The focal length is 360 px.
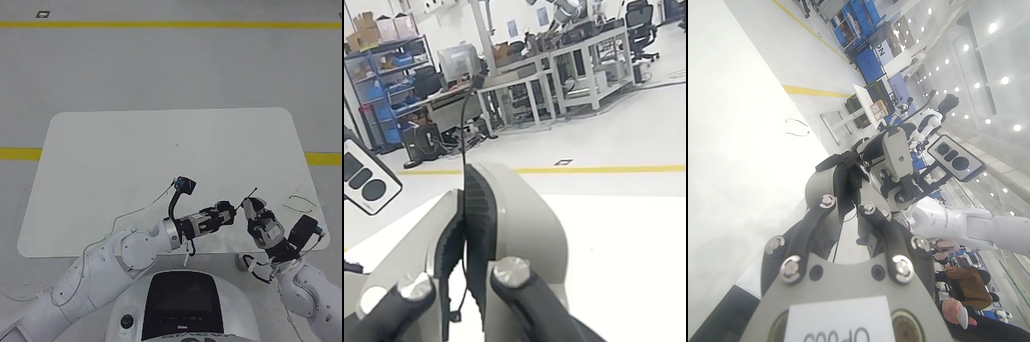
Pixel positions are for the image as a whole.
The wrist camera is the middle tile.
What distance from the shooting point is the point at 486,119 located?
438.9 centimetres

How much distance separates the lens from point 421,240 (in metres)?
0.10

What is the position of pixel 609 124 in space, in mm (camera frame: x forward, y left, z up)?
(3603, -857, 424)

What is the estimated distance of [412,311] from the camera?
7.9cm

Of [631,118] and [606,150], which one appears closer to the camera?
[606,150]

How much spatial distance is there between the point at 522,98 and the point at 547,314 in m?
4.39

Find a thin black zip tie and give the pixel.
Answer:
[463, 148]

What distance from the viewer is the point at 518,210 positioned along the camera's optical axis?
106mm

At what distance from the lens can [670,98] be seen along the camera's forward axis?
12.870 feet

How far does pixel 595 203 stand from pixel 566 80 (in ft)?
12.38

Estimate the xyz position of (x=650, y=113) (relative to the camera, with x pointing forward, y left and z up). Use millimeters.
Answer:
(3570, -1204, 509)

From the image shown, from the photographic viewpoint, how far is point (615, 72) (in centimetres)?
453.8

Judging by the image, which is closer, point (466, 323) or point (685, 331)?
point (685, 331)

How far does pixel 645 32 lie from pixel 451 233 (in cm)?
544.8

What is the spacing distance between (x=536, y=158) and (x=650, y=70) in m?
2.78

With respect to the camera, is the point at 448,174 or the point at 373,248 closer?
the point at 373,248

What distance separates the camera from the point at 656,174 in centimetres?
235.7

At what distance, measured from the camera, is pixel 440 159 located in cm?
404.4
